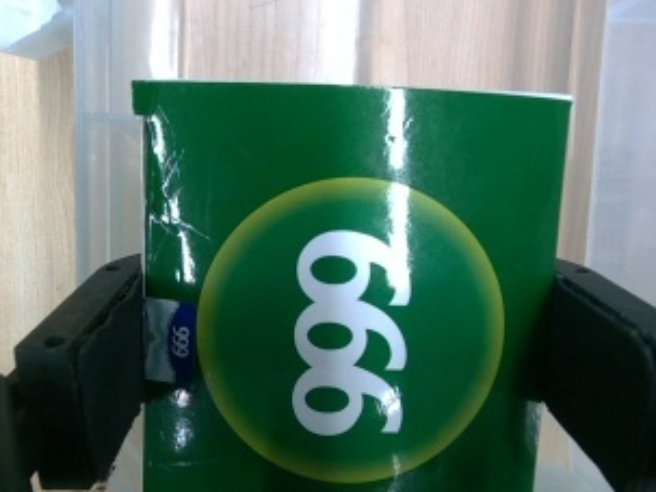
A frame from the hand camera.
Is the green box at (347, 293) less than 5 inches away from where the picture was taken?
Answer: yes
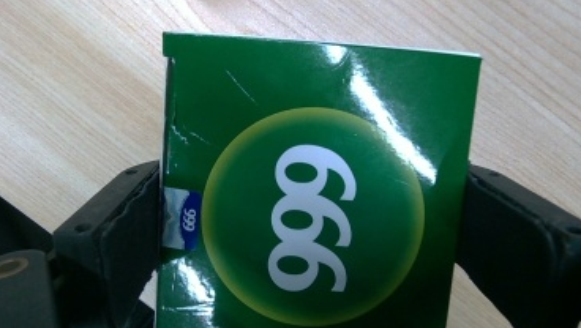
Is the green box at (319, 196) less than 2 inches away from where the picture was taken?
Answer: no
